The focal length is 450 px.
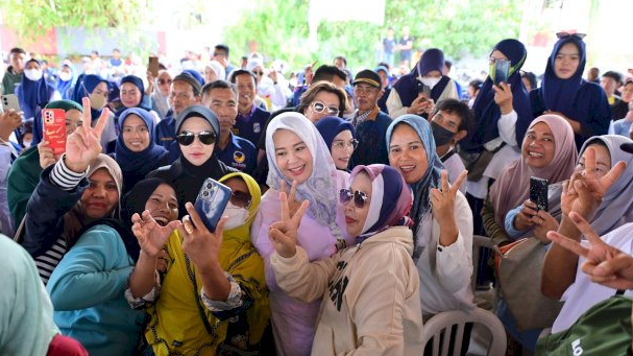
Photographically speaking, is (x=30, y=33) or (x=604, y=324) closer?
(x=604, y=324)

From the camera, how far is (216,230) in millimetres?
1505

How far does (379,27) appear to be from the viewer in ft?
58.6

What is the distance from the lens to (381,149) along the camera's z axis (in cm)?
325

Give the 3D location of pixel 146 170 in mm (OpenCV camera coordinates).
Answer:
(-1086, -47, 2863)

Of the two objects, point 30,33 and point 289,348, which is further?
point 30,33

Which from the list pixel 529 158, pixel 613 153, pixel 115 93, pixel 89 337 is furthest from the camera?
pixel 115 93

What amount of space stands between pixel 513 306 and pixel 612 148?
33.2 inches

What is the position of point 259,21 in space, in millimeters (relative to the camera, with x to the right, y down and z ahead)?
(-2130, -5801, 16697)

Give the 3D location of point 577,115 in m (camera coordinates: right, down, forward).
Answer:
(1.97, -0.47, 3.44)

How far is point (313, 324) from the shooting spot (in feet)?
6.04

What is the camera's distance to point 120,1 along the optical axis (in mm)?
15272

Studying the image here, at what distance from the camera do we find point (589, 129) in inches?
134

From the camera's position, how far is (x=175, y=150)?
10.4 ft

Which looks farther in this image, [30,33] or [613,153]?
[30,33]

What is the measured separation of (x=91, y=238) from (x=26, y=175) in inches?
29.2

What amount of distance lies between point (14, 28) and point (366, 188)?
1746 centimetres

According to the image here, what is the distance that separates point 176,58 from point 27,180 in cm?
1642

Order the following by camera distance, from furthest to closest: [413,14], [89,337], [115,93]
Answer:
[413,14]
[115,93]
[89,337]

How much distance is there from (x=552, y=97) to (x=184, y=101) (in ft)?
9.77

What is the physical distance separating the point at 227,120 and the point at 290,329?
5.82ft

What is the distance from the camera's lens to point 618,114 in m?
5.74

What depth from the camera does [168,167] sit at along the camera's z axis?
8.13 feet
